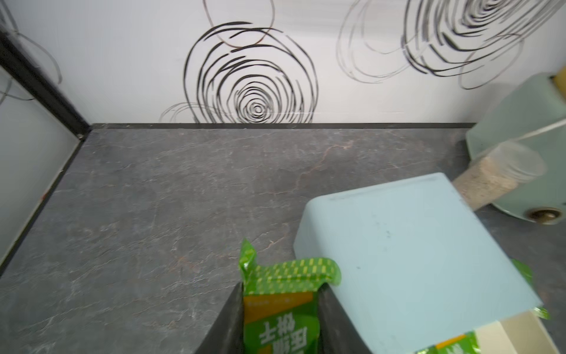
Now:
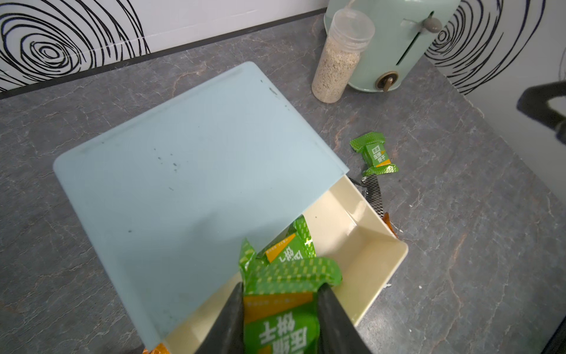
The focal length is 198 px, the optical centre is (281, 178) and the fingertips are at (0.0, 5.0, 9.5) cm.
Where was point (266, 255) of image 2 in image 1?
[435, 346]
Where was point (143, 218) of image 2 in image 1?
[366, 263]
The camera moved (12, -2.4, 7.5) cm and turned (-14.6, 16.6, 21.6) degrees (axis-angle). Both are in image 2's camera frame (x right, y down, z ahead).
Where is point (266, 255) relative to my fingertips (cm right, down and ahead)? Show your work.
In image 1: (435, 346)
Lens distortion: small
Without the rotation = (435, 346) rotated by (14.6, -16.6, -21.6) degrees = (375, 217)
Parallax in x = 375 - 266 = 109 px
Pixels from centre = 375 - 281 = 94 px
Depth = (focal length * move right - pixels from centre * move ahead) / parallax = (198 * 12 - 94 * 7.5) / 109 = (2376 - 705) / 109 = 1671 / 109 = 15.3 cm
Right of the camera ≈ -1.2 cm
Down from the camera ≈ 5.6 cm
From the fingertips = (right, down, depth) - fingertips = (-1.2, 5.6, 15.3) - (0.0, 5.0, 9.5) = (-1.2, 0.6, 5.8) cm
Would the fingertips close on that exact spot? no
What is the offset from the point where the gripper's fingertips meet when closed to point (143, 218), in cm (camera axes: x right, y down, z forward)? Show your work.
In image 1: (366, 263)
Lens distortion: small
Without the rotation = (366, 263) rotated by (14.6, -16.6, -21.6) degrees = (315, 183)
Parallax in x = 315 - 143 = 172 px
Pixels from centre = 315 - 281 = 34 px
Depth = (focal length * move right - pixels from centre * move ahead) / parallax = (198 * 12 - 34 * 7.5) / 172 = (2376 - 255) / 172 = 2121 / 172 = 12.3 cm
Right of the camera ≈ -8.6 cm
Down from the camera ≈ 2.3 cm
From the fingertips = (right, down, depth) - fingertips = (-8.6, 2.3, 12.3) - (0.0, 5.0, 9.5) = (-8.6, -2.7, 2.8) cm
Would the fingertips close on that exact spot? no
